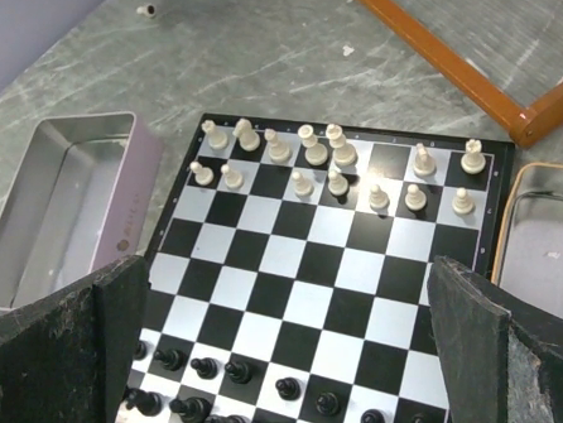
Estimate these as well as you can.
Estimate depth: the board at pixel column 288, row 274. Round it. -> roughly 0.42 m
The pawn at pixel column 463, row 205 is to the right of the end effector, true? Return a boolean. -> true
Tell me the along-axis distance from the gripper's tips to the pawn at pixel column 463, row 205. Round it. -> roughly 0.18 m
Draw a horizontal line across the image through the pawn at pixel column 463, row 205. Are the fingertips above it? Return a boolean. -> false
